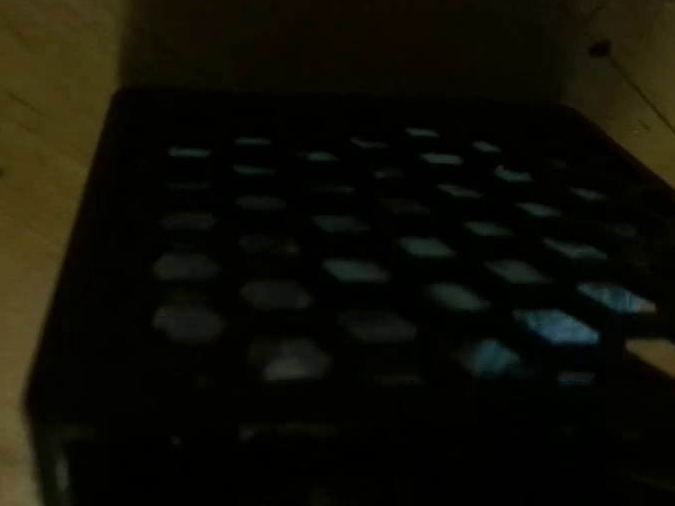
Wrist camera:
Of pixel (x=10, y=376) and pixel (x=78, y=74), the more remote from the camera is pixel (x=10, y=376).
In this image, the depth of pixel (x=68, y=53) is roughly one hundred ninety-five millimetres.
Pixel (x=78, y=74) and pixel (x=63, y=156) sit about twenty-six millimetres from each other.
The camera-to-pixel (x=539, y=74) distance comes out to two hundred eighteen millimetres.
